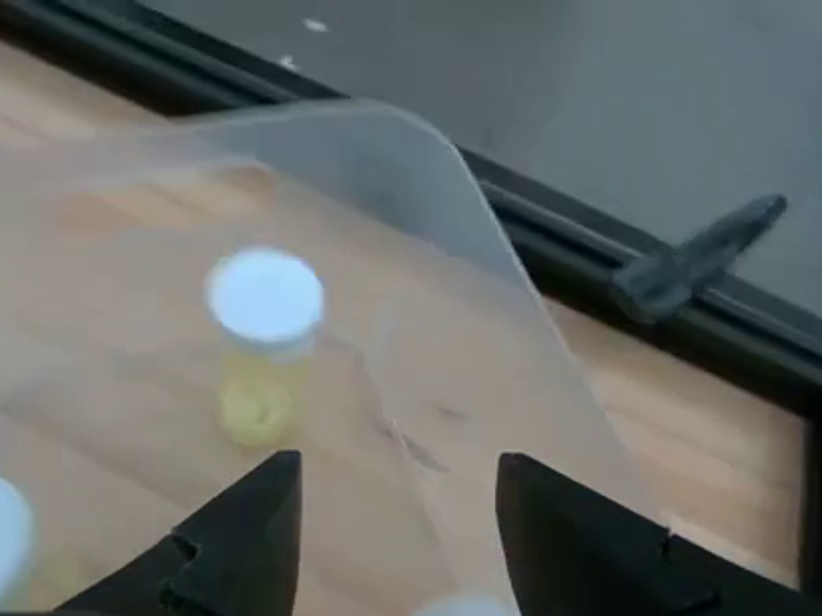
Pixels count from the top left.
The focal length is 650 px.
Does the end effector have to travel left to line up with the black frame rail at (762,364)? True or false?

false

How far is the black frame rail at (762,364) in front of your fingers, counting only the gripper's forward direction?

0.124m

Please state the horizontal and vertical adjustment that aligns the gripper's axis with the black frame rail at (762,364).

0.141m to the right, 0.027m down

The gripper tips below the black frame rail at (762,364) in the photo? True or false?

true

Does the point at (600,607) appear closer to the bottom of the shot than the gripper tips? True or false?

true

